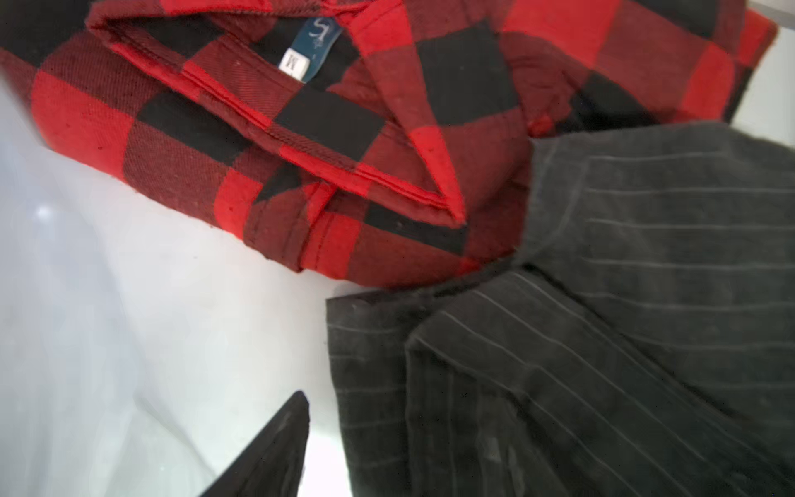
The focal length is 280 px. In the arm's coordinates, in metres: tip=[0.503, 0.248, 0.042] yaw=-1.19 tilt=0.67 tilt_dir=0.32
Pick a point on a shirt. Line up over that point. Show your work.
Shirt: pixel (362, 171)
Going straight down, the gripper lands at: (395, 385)
Offset right in the picture: about -0.015 m
Offset up in the picture: about 0.078 m
Picture right, in the arm's axes = (cos(yaw), sin(yaw)) = (cos(-1.19), sin(-1.19)) = (0.372, -0.928)
Picture up, in the arm's axes = (-sin(yaw), cos(yaw)) = (0.928, 0.372)
Move = offset right * picture right + offset up * picture up = -0.015 * (0.372, -0.928) + 0.078 * (0.928, 0.372) = (0.067, 0.043) m
New position = tip + move = (0.503, 0.248) + (0.067, 0.043) = (0.570, 0.291) m
Length of the move = sqrt(0.067^2 + 0.043^2) = 0.080 m
Lined up before the move (within 0.02 m)? 0.080 >= 0.02, so no
